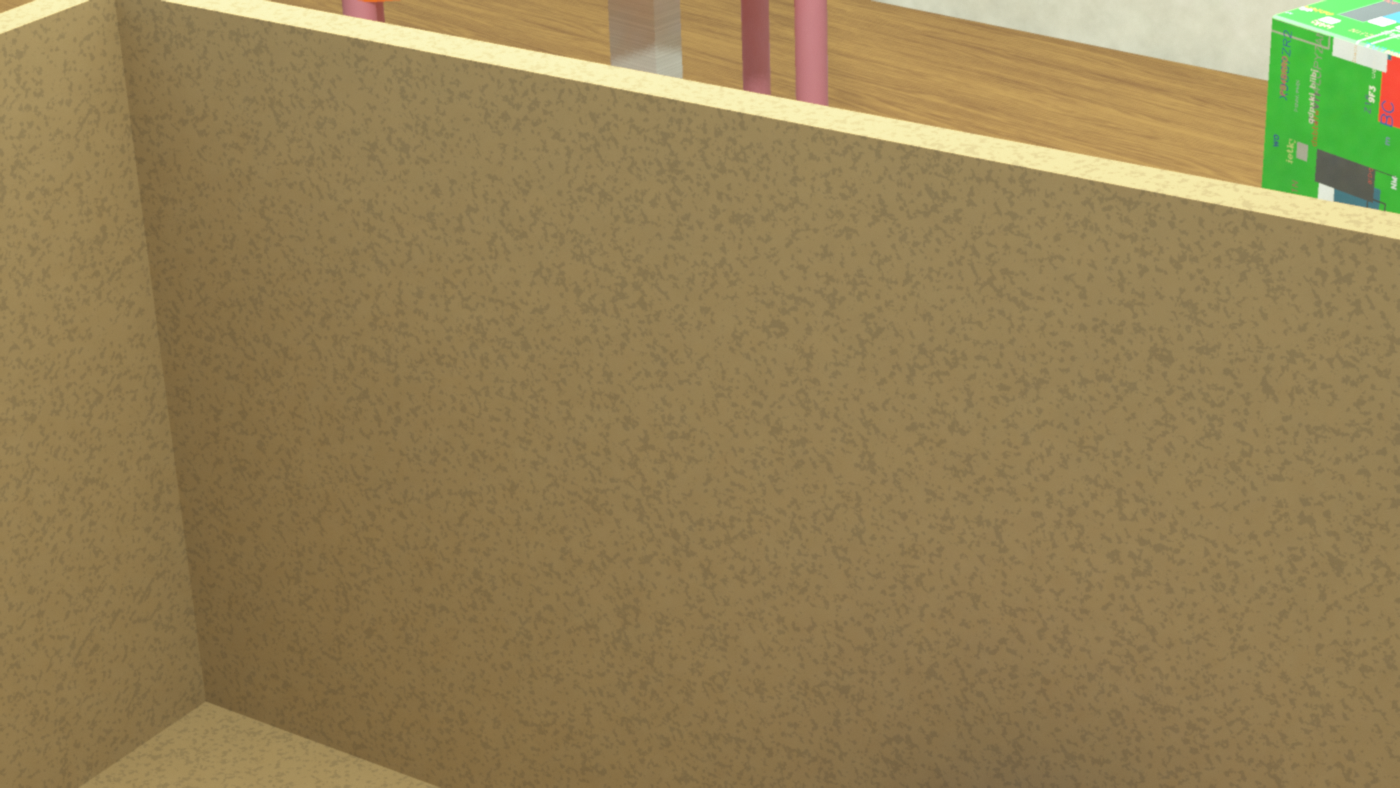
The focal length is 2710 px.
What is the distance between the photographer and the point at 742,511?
651 millimetres

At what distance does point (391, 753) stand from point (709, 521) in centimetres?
15.2

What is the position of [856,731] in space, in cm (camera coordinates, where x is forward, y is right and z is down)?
(65.8, 3.8, 8.2)

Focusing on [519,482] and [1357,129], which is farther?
[1357,129]

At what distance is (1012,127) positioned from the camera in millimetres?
3156

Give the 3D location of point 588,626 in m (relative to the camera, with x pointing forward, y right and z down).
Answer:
(0.696, -0.029, 0.060)

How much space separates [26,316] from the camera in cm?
70.2

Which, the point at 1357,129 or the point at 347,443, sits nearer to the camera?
the point at 347,443

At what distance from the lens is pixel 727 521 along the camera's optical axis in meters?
0.66

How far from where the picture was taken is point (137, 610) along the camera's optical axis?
0.76 meters

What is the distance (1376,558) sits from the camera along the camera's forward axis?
0.56m

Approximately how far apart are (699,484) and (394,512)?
0.10 meters

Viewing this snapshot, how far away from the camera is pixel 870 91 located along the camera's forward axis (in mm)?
3284

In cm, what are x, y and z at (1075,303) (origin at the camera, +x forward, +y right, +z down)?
(57.6, 8.0, -1.9)

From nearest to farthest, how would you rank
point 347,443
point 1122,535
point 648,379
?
point 1122,535 < point 648,379 < point 347,443

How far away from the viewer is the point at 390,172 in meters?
0.67

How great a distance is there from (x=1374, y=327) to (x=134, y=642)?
0.38 meters

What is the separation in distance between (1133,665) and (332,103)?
0.791 feet

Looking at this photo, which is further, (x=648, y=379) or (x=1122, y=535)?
(x=648, y=379)

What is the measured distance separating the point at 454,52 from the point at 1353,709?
258 millimetres

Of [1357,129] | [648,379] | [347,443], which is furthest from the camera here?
[1357,129]

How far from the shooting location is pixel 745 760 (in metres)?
0.68

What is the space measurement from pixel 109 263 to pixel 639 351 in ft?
0.54
